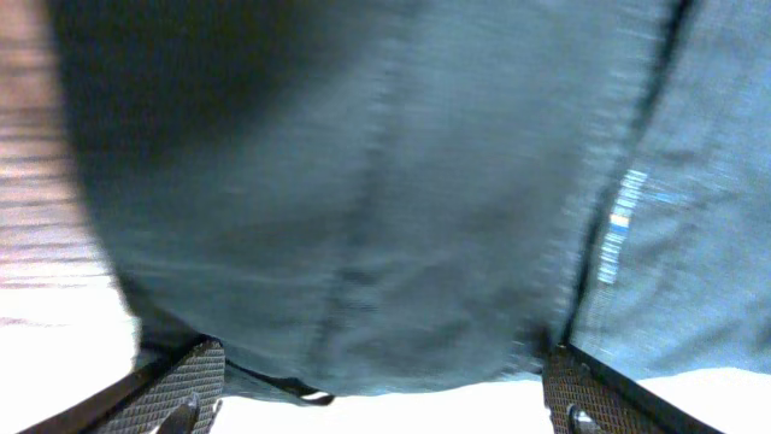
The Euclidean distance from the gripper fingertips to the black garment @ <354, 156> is 2 inches.
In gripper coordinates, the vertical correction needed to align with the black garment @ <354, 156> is 2 inches up.
